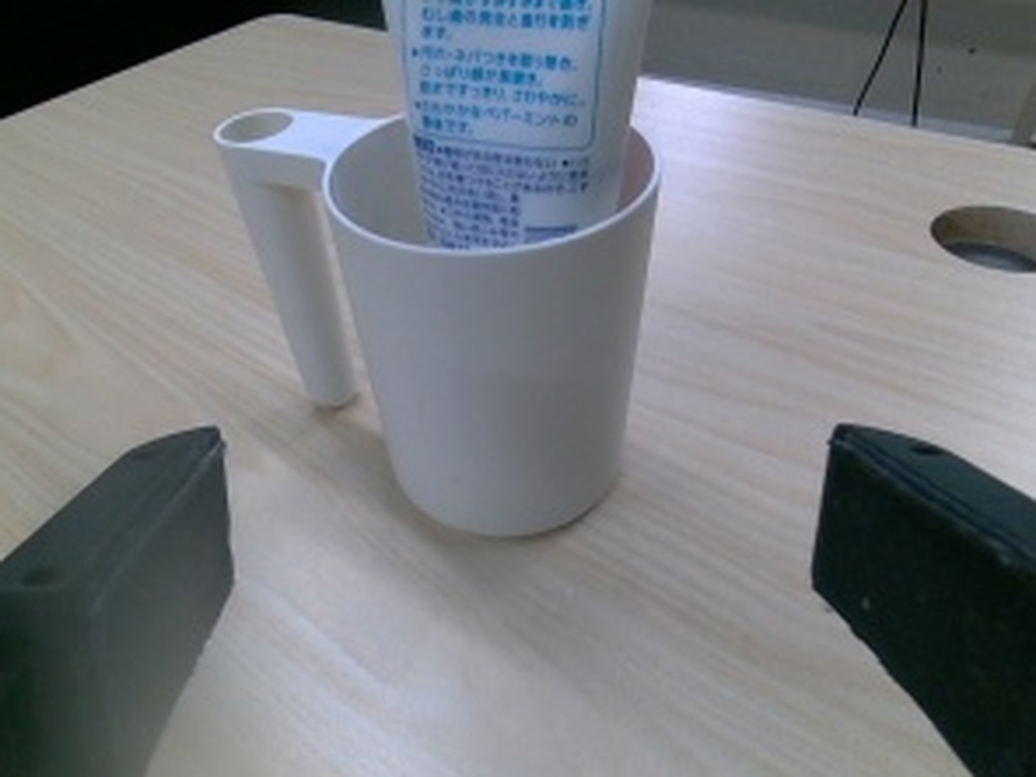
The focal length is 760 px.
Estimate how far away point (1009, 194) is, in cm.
32.3
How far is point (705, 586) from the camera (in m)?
0.198
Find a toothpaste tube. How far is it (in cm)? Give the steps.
Location: (509, 106)
Edge pixels: (407, 124), (628, 124)
Apparent span = 628 - 407 = 221 px
Physical span ≈ 4.6 cm
Distance = focal length · physical span / apparent span = 760 · 4.6 / 221 = 15.8 cm
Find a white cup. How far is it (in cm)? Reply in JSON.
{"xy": [502, 330], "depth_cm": 15.8}
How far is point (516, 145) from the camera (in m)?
0.153
